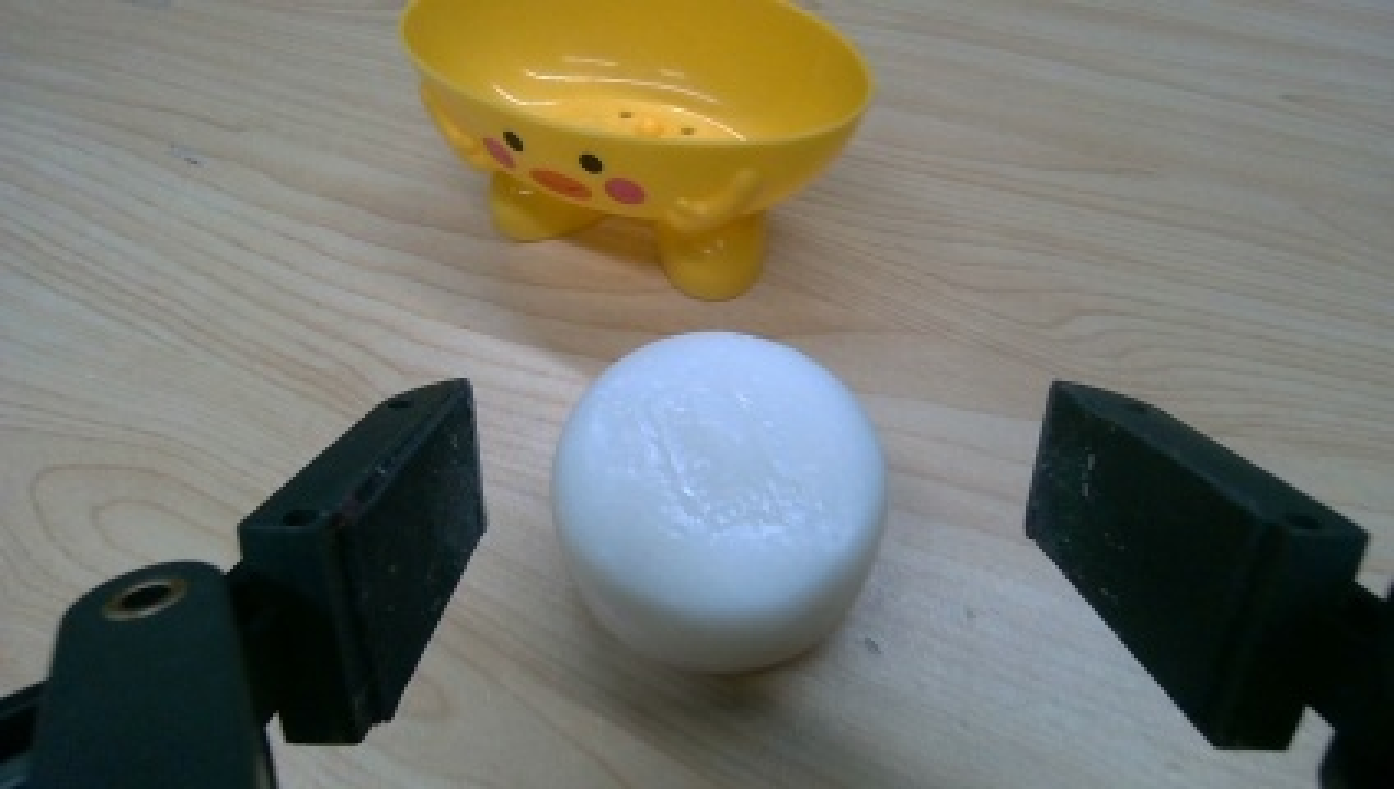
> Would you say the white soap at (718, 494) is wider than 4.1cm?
Yes
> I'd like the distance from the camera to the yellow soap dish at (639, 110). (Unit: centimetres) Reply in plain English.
From the lens, the yellow soap dish at (639, 110) is about 21.4cm away.
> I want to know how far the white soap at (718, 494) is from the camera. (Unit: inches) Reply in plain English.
The distance between the lens and the white soap at (718, 494) is 5.0in.
